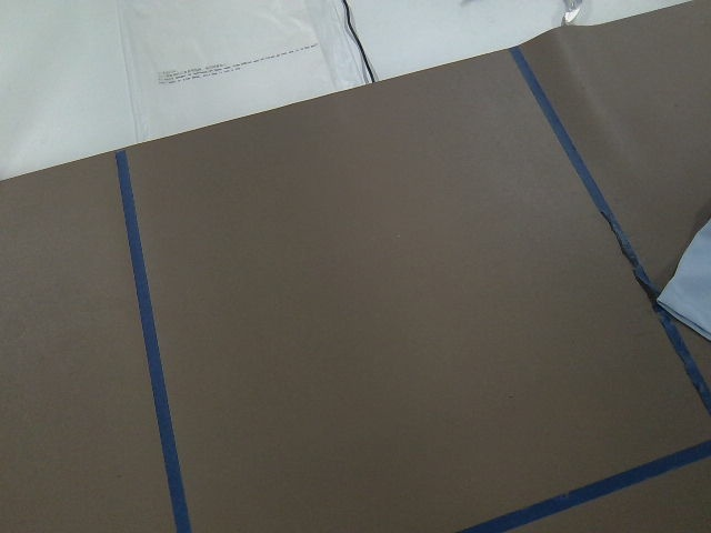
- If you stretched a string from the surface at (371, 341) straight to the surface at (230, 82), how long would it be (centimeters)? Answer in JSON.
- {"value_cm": 40.6}
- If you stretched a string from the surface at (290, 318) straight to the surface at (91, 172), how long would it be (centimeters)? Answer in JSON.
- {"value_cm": 23.8}
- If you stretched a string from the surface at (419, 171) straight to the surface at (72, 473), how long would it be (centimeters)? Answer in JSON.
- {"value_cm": 37.3}
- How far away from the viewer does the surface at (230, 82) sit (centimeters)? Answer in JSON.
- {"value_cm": 64.3}
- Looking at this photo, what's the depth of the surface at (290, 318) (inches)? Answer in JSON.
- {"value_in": 16.7}
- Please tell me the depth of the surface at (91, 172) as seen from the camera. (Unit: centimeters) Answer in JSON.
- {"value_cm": 48.0}
